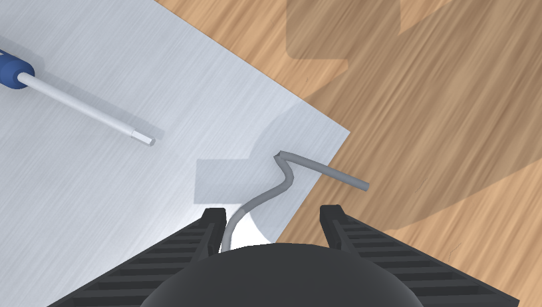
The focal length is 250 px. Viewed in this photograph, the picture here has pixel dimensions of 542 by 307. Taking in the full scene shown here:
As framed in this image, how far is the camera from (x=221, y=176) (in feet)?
0.425

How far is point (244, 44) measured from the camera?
0.454 ft

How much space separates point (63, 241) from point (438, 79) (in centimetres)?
21.2

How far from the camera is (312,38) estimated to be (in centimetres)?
13.8

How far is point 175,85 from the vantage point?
0.443 ft

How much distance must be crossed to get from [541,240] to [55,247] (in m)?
0.243

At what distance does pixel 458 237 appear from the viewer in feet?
0.411

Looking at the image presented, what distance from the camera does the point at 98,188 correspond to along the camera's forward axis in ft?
0.428

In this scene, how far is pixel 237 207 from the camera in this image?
12.8 centimetres

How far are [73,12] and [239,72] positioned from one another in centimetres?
9.9

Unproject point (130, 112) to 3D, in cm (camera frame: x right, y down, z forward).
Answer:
(-7.5, -2.2, 13.4)

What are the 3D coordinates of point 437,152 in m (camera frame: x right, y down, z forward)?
(0.086, -0.001, 0.130)

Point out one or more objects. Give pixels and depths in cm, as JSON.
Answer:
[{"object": "screwdriver", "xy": [23, 76], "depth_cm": 12.6}]

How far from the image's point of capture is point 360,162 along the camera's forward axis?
0.130 m

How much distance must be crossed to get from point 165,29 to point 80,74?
0.172ft
